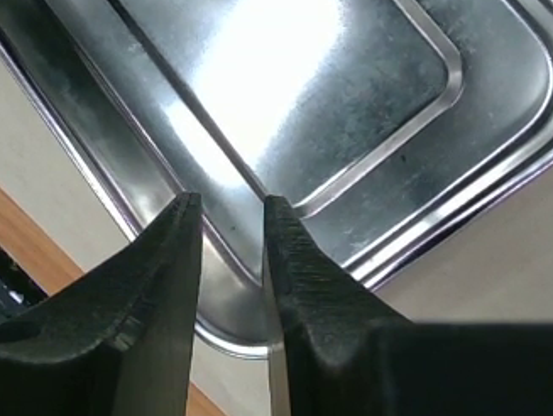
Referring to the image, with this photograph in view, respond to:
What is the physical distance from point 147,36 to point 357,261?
0.125 m

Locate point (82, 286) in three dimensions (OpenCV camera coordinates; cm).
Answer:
(-2.7, 1.1, 9.3)

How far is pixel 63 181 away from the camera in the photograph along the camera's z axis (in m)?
0.292

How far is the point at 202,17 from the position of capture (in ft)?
0.849

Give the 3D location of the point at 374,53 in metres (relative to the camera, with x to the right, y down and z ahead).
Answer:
(0.037, -0.058, 0.241)

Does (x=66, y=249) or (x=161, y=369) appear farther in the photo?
(x=66, y=249)

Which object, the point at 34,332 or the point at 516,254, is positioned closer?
the point at 34,332

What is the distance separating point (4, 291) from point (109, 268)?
24.4 centimetres

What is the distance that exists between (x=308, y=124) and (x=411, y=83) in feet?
0.138

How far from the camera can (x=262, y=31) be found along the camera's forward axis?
0.252 m

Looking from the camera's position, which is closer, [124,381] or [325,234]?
[124,381]

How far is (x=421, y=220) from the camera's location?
9.64 inches

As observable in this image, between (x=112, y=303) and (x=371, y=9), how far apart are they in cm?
18.4

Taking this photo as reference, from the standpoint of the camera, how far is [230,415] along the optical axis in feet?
0.942

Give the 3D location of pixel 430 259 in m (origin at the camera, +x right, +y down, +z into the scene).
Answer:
(0.057, 0.018, 0.249)

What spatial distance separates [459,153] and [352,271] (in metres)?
0.059

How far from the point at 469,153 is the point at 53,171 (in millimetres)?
178

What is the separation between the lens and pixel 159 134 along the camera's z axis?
27.3 cm

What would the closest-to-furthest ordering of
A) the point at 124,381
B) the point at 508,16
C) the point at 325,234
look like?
the point at 124,381 → the point at 508,16 → the point at 325,234

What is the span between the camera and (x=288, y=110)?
0.837ft

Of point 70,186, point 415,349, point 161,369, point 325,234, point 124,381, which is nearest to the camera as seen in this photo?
point 415,349

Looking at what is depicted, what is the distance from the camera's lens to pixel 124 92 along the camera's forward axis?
0.274 meters

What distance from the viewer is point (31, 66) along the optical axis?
0.242 m
